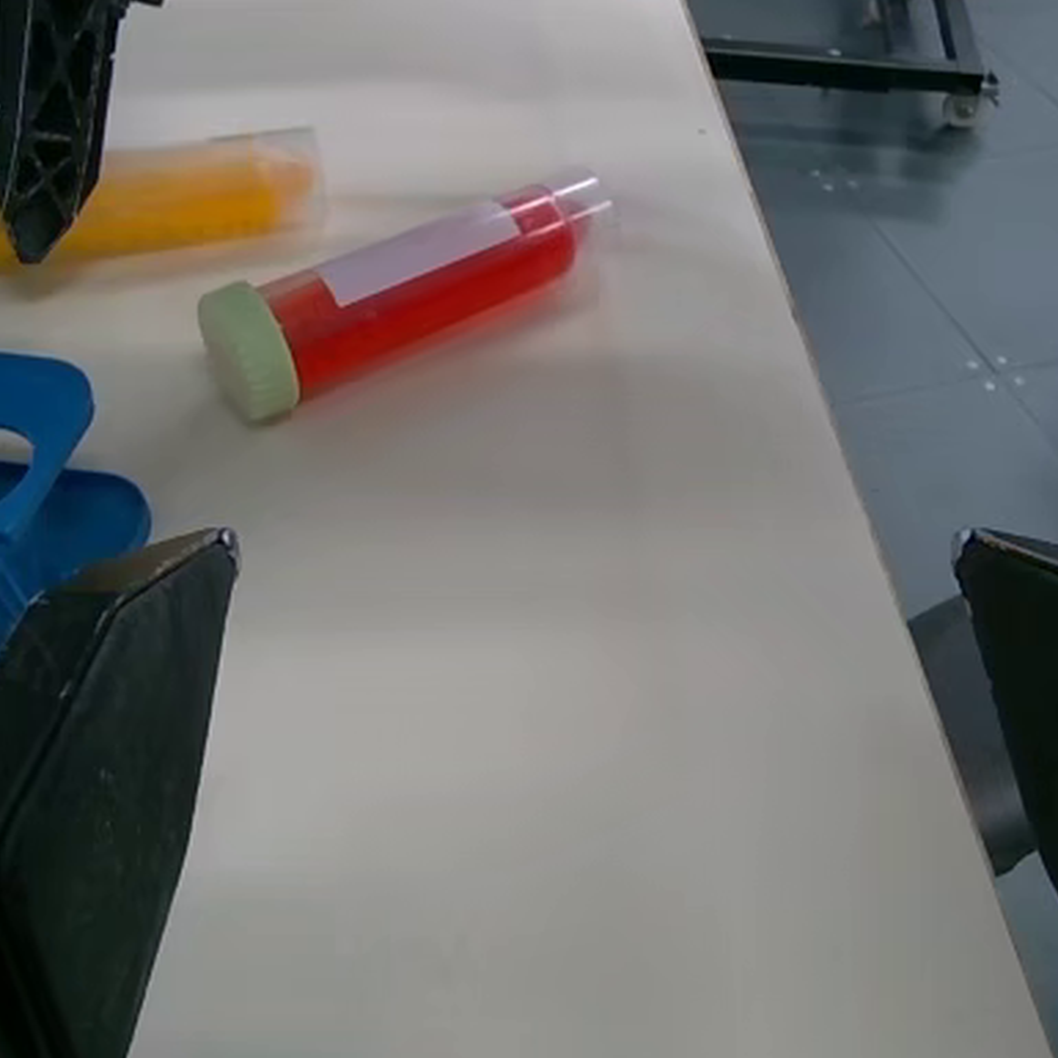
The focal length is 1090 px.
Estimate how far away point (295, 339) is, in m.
0.264
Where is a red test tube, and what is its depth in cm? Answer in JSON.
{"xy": [287, 336], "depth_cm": 26.3}
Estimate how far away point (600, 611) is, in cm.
23.7
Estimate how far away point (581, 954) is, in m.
0.187
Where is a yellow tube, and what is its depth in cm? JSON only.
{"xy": [245, 185], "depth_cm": 31.9}
